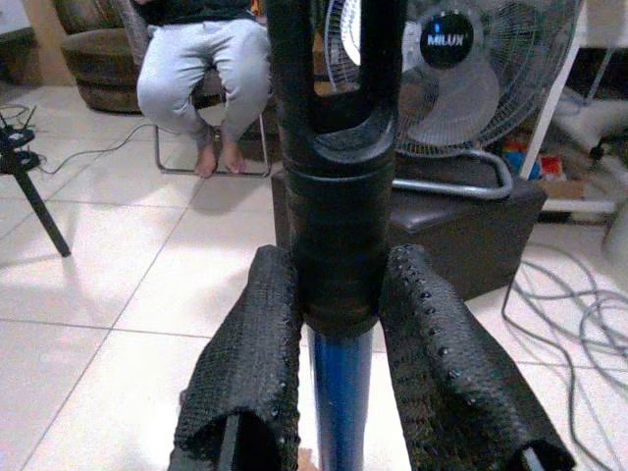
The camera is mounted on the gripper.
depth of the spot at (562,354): 0.901 m.
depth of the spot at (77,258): 1.161 m.
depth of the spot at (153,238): 1.229 m.
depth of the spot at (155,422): 0.782 m.
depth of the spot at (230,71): 1.232 m.
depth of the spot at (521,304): 1.014 m.
